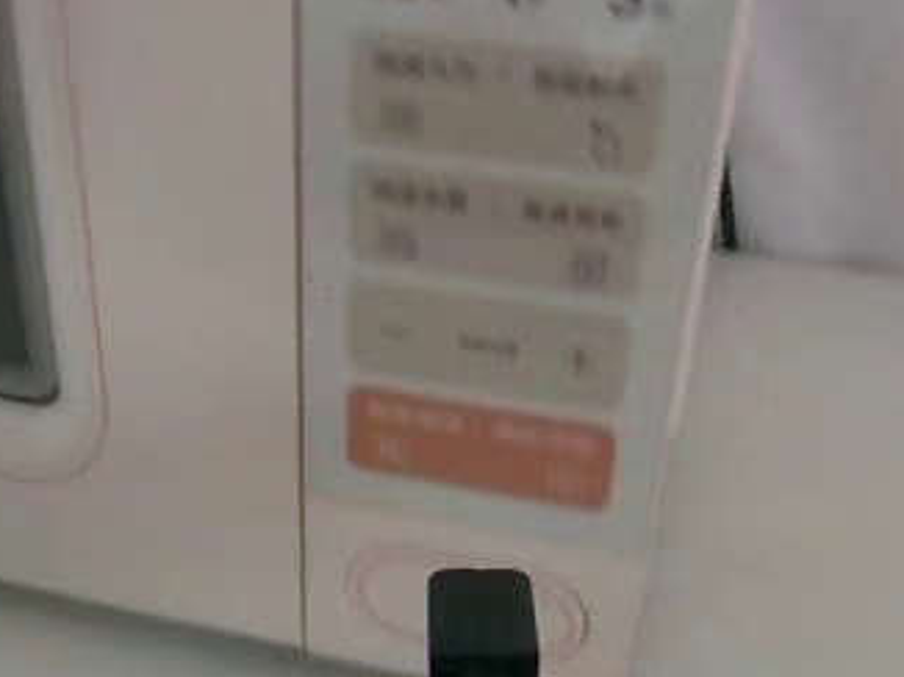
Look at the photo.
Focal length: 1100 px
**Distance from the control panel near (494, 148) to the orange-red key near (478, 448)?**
7.1 centimeters.

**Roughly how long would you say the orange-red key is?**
5.9 centimeters.

